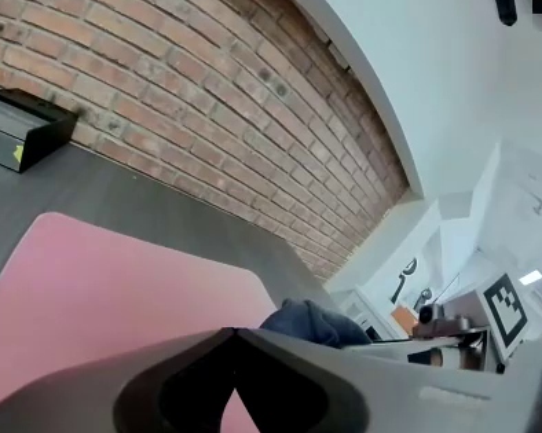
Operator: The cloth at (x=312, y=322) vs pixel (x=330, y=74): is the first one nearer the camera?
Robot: yes
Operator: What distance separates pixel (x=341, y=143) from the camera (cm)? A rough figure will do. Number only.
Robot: 84
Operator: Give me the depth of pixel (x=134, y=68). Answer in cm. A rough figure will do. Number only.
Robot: 40
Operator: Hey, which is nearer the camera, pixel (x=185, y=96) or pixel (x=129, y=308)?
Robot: pixel (x=129, y=308)
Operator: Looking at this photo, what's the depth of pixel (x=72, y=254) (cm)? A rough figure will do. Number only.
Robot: 19
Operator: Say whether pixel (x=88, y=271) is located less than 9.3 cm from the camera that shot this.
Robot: no
